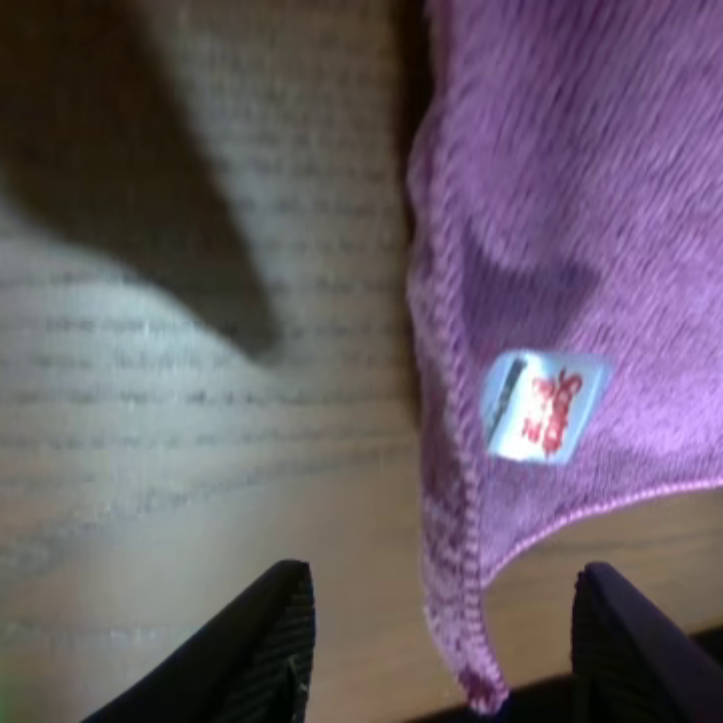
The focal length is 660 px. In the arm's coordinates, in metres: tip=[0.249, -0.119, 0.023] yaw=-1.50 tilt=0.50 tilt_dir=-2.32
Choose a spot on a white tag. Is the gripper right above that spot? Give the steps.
White tag: pixel (523, 410)
Where the gripper would land: (361, 409)
Gap right in the image ≈ 0.028 m
Gap up in the image ≈ -0.002 m
Image right, in the arm's axes = (cos(yaw), sin(yaw)) = (cos(-1.50), sin(-1.50)) = (0.071, -0.997)
Image up, in the arm's axes = (-sin(yaw), cos(yaw)) = (0.997, 0.071)
Move = gap right × image right + gap up × image up = 0.028 × (0.071, -0.997) + (-0.002) × (0.997, 0.071) = (0.000, -0.028) m
New position = tip + move = (0.249, -0.119) + (0.000, -0.028) = (0.249, -0.147) m
Distance to move = √(0.000² + (-0.028)²) = 0.028 m
Lined up (within 0.02 m)? 0.028 ≥ 0.02, so no
